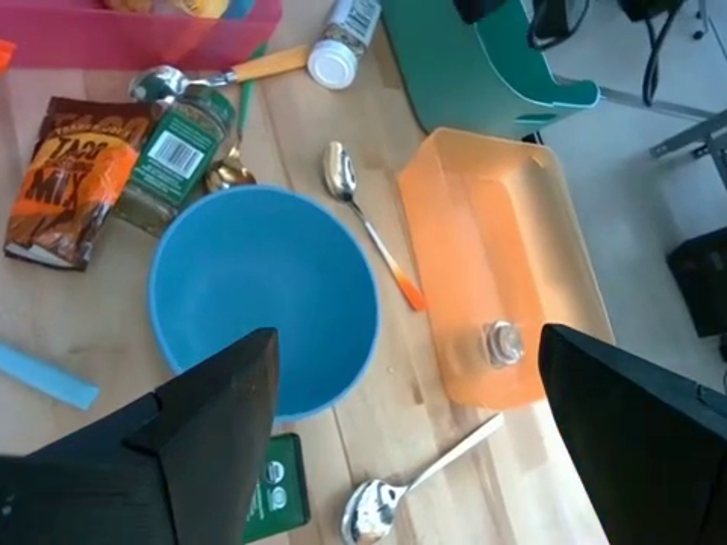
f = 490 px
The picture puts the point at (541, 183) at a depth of 560 mm.
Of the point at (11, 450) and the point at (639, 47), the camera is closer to the point at (11, 450).
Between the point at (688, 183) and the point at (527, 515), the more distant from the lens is the point at (688, 183).
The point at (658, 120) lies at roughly 3051 mm from the camera.
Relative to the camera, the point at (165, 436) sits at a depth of 63 mm.
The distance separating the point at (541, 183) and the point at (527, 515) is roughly 348 mm.
